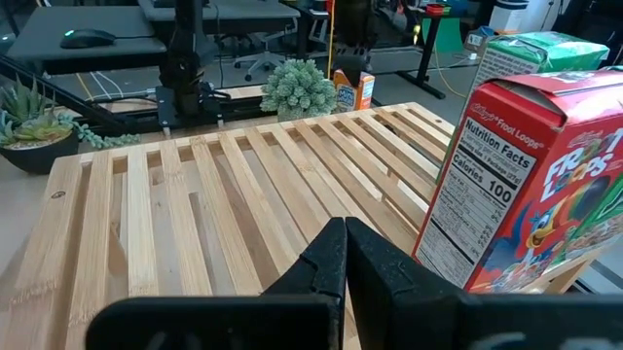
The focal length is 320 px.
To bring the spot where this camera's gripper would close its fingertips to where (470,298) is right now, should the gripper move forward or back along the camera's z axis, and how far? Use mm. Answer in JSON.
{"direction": "back", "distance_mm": 73}

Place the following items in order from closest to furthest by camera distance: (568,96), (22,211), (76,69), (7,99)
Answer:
(568,96) → (22,211) → (7,99) → (76,69)

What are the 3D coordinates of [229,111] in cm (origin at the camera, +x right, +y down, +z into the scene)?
(-19.7, -14.4, 70.2)

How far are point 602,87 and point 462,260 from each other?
0.095 metres

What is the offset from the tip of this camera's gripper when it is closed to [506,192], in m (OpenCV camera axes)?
(0.068, -0.011, 0.022)

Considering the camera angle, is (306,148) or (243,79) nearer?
(306,148)

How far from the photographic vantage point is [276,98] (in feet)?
1.924

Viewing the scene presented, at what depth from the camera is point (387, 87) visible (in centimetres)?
318.4

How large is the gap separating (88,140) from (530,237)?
0.672m

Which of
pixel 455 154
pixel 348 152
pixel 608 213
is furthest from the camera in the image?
pixel 348 152

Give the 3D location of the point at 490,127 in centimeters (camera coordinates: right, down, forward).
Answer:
(7.2, -2.0, 13.1)

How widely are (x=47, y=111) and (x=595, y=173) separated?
72.9 cm

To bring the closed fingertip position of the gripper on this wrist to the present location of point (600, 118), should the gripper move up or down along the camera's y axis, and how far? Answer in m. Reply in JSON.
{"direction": "up", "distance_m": 0.040}

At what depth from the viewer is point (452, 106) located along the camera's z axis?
2.927 meters

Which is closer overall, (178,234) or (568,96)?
(568,96)

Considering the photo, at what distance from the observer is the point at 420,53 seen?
3.680 m

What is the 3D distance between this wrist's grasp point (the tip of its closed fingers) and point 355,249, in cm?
2.6

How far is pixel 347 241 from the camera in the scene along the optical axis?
0.085m

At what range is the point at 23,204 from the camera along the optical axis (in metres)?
0.446

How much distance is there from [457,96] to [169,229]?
3363mm

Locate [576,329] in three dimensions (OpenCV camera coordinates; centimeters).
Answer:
(2.9, 1.7, 3.4)

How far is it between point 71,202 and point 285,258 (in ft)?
0.544

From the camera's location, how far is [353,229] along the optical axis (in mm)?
92

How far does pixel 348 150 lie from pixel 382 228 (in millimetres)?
107

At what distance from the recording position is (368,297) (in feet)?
0.241

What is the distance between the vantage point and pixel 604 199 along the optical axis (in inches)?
6.62

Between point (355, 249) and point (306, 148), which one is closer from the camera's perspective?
point (355, 249)
